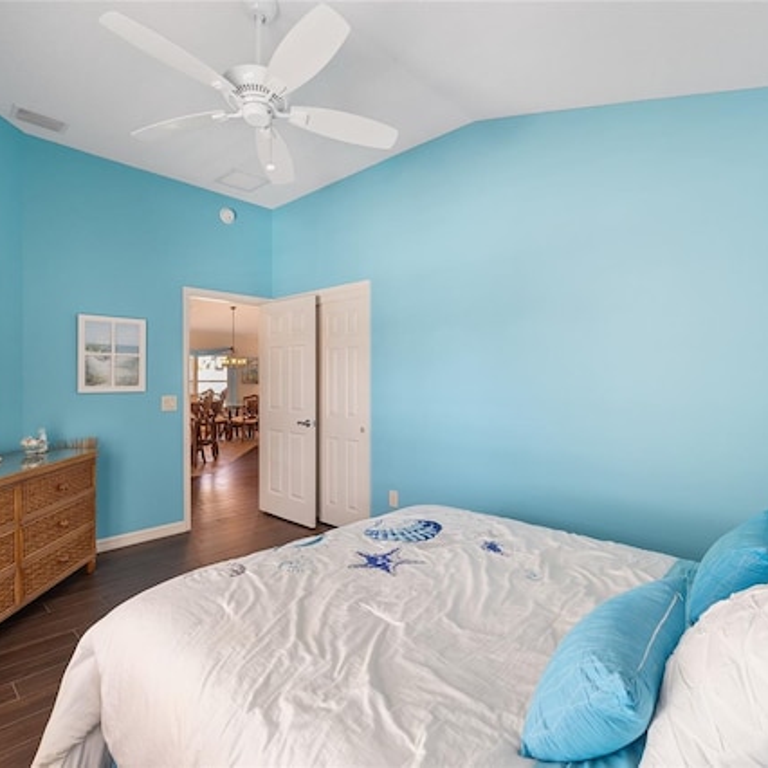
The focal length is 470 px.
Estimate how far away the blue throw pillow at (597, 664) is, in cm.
82.6
